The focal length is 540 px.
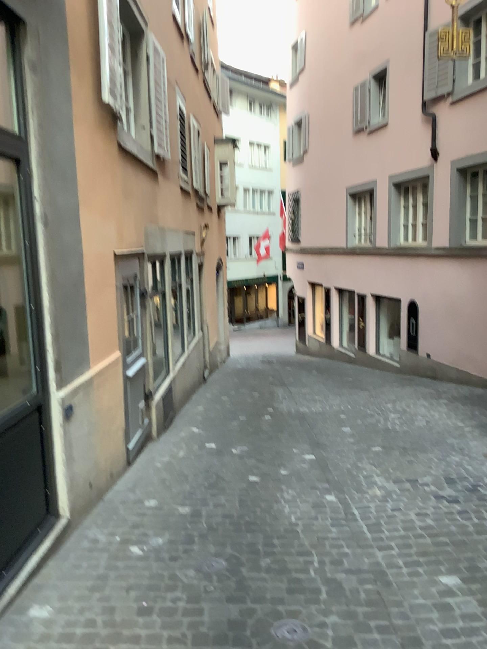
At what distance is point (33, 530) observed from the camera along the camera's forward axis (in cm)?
311

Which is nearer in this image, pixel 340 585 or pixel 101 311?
pixel 340 585

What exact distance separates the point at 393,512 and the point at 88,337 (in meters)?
2.57

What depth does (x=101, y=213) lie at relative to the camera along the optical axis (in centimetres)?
435

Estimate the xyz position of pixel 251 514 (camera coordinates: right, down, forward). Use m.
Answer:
(0.05, 1.39, 3.91)

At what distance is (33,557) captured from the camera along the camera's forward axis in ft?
9.99

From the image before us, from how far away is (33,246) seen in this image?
10.5 feet

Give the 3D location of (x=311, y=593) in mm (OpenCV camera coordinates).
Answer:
(357, 1434, 2854)

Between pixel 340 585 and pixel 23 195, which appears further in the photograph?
pixel 23 195

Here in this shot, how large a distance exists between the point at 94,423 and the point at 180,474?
3.42 feet

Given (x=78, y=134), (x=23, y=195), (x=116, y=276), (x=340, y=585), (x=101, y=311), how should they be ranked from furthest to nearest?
(x=116, y=276), (x=101, y=311), (x=78, y=134), (x=23, y=195), (x=340, y=585)

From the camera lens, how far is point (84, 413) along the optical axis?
12.9 feet

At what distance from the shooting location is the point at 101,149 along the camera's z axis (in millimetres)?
4395

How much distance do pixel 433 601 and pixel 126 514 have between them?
214cm

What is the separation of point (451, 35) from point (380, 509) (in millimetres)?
3881

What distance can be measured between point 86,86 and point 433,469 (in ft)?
14.1

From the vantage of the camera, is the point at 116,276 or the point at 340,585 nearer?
the point at 340,585

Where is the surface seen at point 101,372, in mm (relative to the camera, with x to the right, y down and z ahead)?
(-1138, 399, 4289)

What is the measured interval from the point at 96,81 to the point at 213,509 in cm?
346

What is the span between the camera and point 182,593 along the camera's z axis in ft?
9.34

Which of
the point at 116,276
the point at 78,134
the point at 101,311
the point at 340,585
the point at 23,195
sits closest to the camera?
the point at 340,585

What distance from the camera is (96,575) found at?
9.92ft

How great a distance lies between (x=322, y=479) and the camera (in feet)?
15.2
